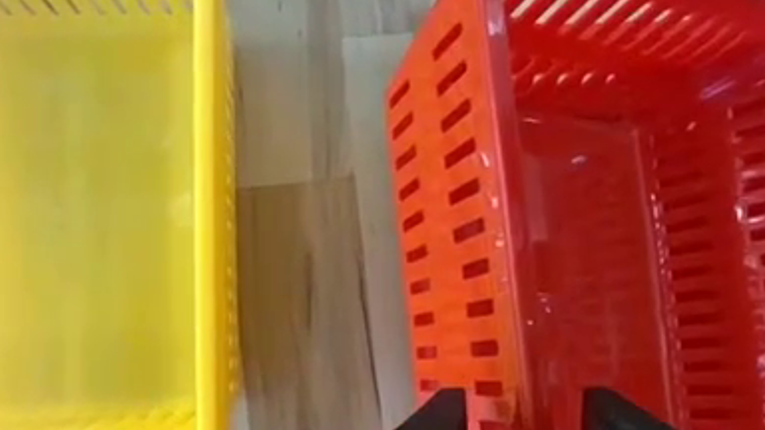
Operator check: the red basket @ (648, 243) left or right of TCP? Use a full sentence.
To reach the red basket @ (648, 243), the hand has to go right.
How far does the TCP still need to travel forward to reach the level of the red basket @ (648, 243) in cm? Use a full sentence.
Projected onto the approach axis, the distance from the fingertips to the red basket @ (648, 243) comes to 10.4 cm.
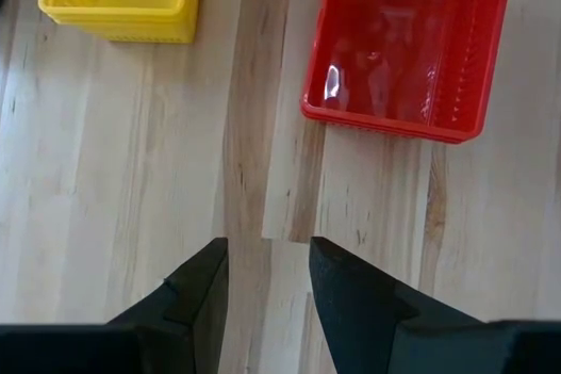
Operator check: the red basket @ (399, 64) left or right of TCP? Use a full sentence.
To reach the red basket @ (399, 64), the hand has to go right.
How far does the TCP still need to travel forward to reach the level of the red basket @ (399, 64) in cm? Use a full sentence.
Projected onto the approach axis, the distance from the fingertips to the red basket @ (399, 64) comes to 21.6 cm.
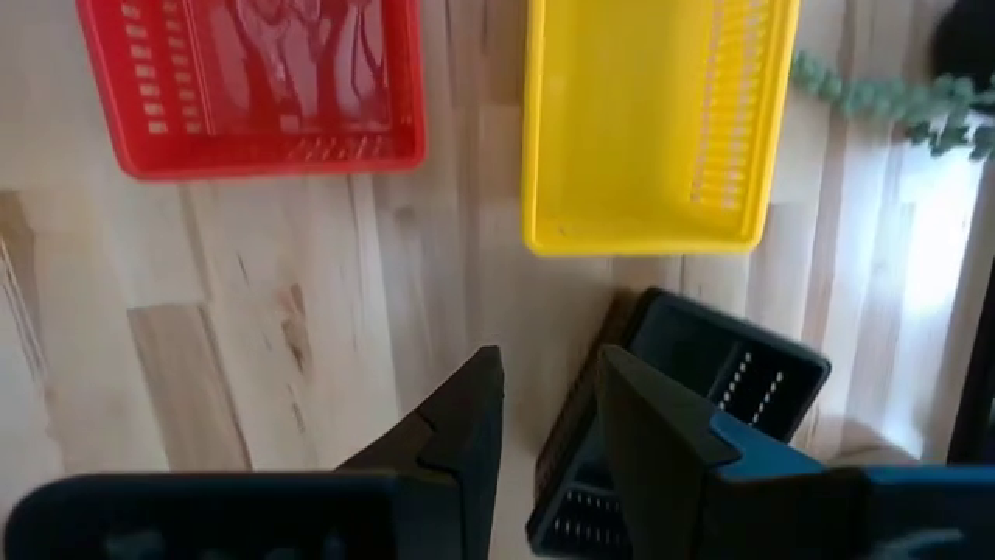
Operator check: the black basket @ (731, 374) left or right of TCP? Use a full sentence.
To reach the black basket @ (731, 374), the hand has to go right.
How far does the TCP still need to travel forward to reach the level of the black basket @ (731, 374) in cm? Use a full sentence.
Projected onto the approach axis, the distance from the fingertips to the black basket @ (731, 374) comes to 17.8 cm.
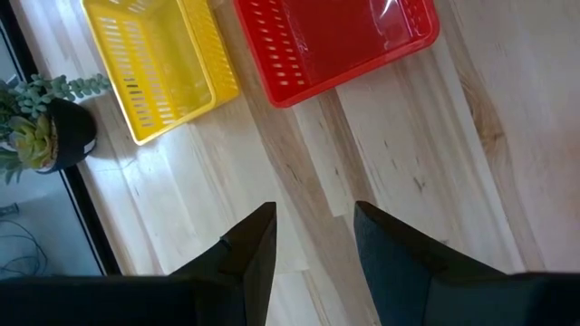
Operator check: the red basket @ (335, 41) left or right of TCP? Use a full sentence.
To reach the red basket @ (335, 41), the hand has to go right.
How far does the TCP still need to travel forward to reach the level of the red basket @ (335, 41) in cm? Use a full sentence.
Projected onto the approach axis, the distance from the fingertips to the red basket @ (335, 41) comes to 16.8 cm.
